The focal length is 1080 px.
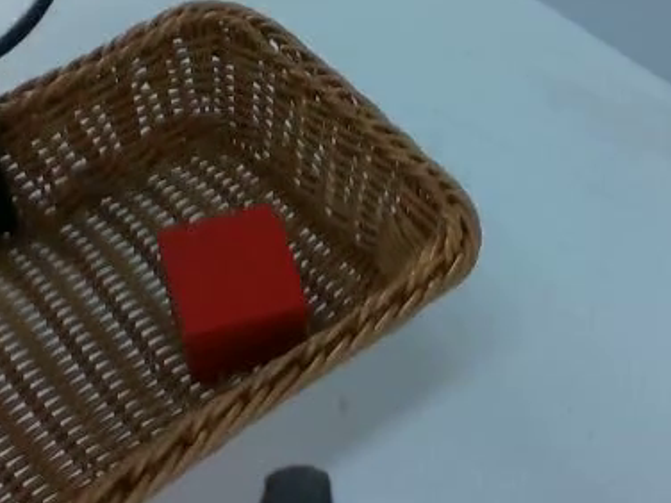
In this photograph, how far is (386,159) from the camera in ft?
1.788

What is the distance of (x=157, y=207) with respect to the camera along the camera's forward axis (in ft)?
2.048

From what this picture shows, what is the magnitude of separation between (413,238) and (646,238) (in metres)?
0.229

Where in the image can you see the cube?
(234,291)

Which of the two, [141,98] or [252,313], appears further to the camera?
[141,98]

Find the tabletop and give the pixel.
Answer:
[621,325]

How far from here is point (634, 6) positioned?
0.811 meters

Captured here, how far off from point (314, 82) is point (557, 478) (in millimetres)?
246

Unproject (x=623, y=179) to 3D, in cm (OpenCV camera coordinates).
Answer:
(19.5, -4.9, 74.6)

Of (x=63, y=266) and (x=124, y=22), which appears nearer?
(x=63, y=266)

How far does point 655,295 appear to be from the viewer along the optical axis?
0.675 metres

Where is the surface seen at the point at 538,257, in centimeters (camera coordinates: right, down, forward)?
(12.7, 0.4, 69.0)

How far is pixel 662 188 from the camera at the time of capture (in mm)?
742

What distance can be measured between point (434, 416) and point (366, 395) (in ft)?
0.128

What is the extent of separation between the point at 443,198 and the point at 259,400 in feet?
0.449

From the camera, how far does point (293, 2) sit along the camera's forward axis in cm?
85.5

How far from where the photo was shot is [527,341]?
64.2 cm

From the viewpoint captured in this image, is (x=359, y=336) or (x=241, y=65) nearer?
(x=359, y=336)

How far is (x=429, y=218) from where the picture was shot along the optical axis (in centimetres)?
52.8
